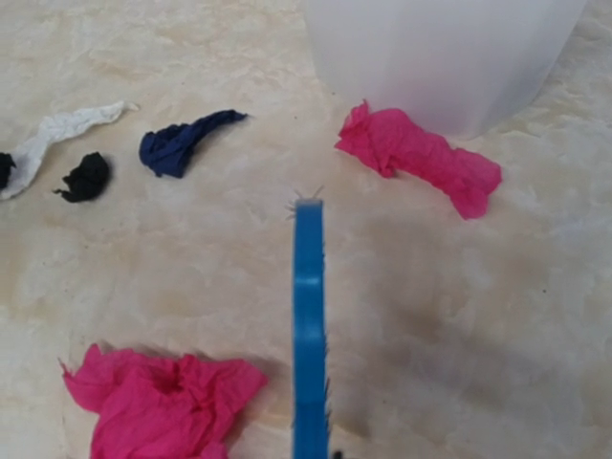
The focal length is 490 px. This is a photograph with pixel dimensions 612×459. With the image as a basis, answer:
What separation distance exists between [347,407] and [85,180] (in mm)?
203

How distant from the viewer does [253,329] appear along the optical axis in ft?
0.802

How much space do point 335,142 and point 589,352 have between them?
18.9 cm

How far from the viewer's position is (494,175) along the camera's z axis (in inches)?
10.70

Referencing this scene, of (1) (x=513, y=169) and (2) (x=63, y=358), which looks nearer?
(2) (x=63, y=358)

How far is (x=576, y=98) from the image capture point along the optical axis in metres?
0.308

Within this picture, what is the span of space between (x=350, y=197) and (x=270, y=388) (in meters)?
0.116

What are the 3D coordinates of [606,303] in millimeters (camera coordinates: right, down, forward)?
(166, 40, 237)

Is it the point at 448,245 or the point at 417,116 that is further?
the point at 417,116

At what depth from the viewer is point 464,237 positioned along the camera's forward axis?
26.3cm

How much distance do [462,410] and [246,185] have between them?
17.2 cm

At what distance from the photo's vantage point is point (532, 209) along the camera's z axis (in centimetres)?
26.8

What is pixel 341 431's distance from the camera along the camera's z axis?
0.217m

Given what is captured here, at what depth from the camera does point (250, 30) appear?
1.185 feet

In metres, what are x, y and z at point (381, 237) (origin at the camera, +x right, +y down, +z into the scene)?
(0.044, 0.004, 0.266)

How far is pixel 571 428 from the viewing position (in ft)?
0.682

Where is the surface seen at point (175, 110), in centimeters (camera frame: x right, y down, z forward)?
(-8.6, -8.2, 32.4)

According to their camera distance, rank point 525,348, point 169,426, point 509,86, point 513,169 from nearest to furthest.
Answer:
point 169,426 < point 525,348 < point 509,86 < point 513,169

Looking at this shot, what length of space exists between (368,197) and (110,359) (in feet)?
0.542

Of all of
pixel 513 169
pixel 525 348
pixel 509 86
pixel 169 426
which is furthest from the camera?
pixel 513 169

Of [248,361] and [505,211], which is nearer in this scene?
[248,361]

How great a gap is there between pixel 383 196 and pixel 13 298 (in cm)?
22.6

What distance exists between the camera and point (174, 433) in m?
0.203
